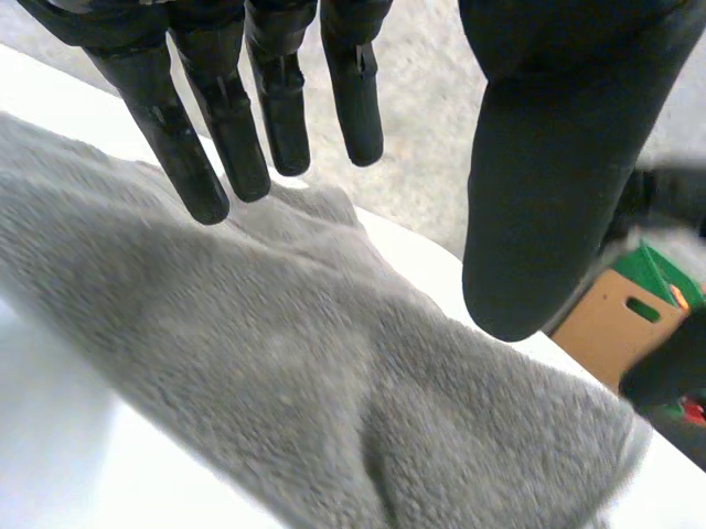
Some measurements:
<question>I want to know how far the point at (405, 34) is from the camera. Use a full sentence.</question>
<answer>Looking through the camera, the point at (405, 34) is about 69.0 cm away.</answer>
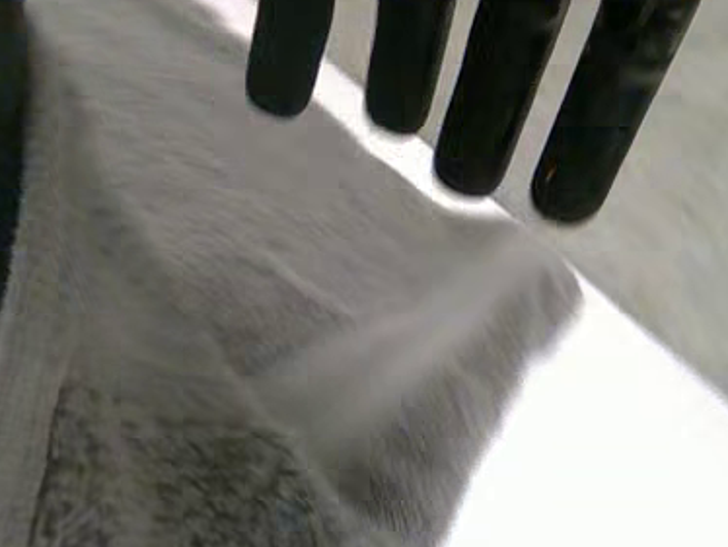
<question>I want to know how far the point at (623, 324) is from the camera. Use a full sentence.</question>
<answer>Looking through the camera, the point at (623, 324) is about 57.9 cm away.</answer>
